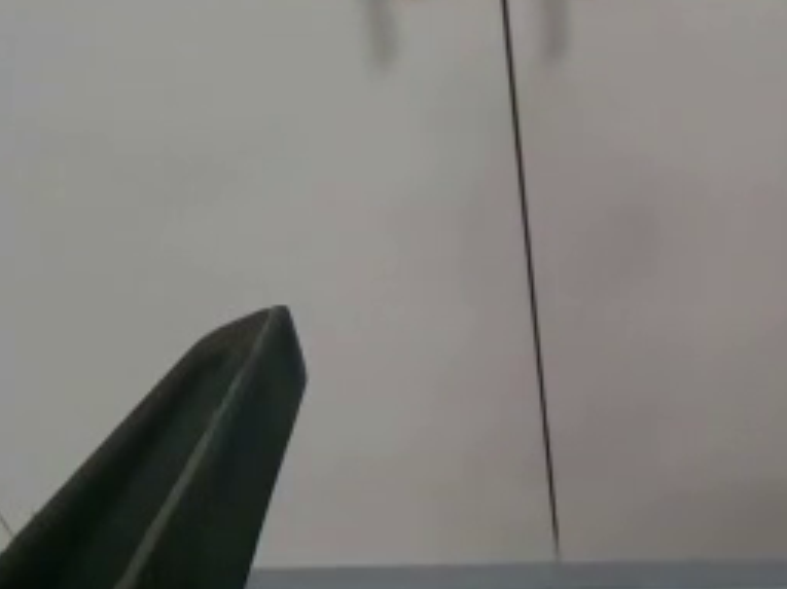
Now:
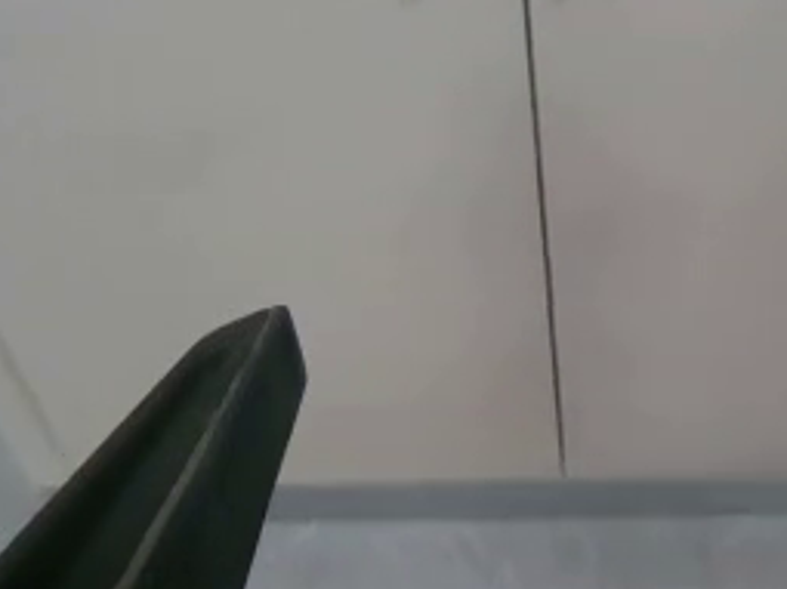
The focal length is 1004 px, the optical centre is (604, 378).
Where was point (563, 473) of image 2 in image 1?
[556, 553]
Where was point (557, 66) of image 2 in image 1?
[545, 138]
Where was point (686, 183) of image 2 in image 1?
[691, 261]
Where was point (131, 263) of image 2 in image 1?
[76, 349]
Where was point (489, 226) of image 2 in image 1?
[472, 308]
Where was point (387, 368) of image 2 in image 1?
[363, 453]
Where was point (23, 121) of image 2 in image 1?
out of view
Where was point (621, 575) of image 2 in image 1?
out of view
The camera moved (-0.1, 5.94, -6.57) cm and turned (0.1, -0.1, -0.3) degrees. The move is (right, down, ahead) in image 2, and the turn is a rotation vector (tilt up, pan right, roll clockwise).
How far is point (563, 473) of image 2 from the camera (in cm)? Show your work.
Match in image 1: (556, 553)
Lens distortion: small
With the camera's turn undone = (556, 553) rotated by (-0.1, 0.1, 0.3) degrees = (557, 555)
Shift in y = 555 - 473 = 82 px
Pixels from centre = 555 - 378 = 177 px
Depth = (focal length * move down - pixels from centre * move ahead) / shift = (1004 * 5.94 - 177 * (-6.57)) / 82 = (5963.76 - (-1162.89)) / 82 = 7126.65 / 82 = 86.9 cm
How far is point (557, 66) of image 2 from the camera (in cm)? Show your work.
Match in image 1: (545, 138)
Lens distortion: small
With the camera's turn undone = (545, 138) rotated by (-0.1, 0.1, 0.3) degrees = (548, 140)
Shift in y = 140 - 66 = 74 px
Pixels from centre = 140 - 378 = -238 px
Depth = (focal length * move down - pixels from centre * move ahead) / shift = (1004 * 5.94 - (-238) * (-6.57)) / 74 = (5963.76 - 1563.66) / 74 = 4400.1 / 74 = 59.5 cm
